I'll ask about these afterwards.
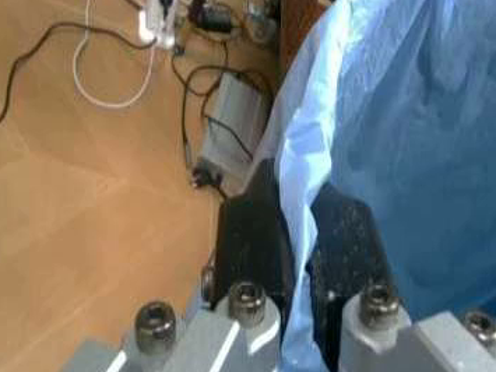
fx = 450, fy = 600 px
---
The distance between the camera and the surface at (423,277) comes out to twenty-two centimetres.
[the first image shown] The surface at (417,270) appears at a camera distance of twenty-two centimetres.
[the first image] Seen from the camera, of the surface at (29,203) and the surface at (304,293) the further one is the surface at (29,203).
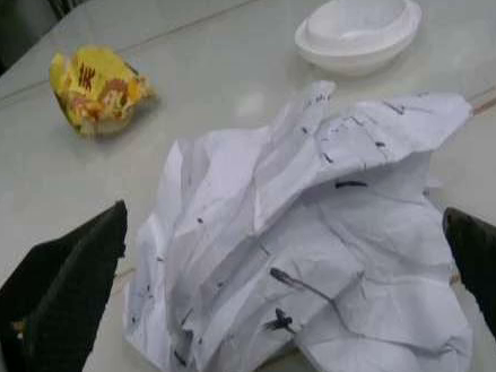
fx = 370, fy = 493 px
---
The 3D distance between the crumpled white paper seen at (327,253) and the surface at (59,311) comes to eight centimetres.
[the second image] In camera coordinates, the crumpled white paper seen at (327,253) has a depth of twelve centimetres.
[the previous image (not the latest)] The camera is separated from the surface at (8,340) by seventy-seven centimetres.
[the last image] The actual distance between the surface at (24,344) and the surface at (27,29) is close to three hundred two centimetres.
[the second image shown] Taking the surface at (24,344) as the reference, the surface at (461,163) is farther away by twelve centimetres.
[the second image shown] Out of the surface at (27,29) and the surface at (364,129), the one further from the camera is the surface at (27,29).
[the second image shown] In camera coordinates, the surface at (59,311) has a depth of eight centimetres.
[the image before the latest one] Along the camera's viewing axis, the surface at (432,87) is seventeen centimetres out.
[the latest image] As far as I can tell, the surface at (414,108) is fourteen centimetres from the camera.
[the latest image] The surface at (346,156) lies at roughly twelve centimetres from the camera.
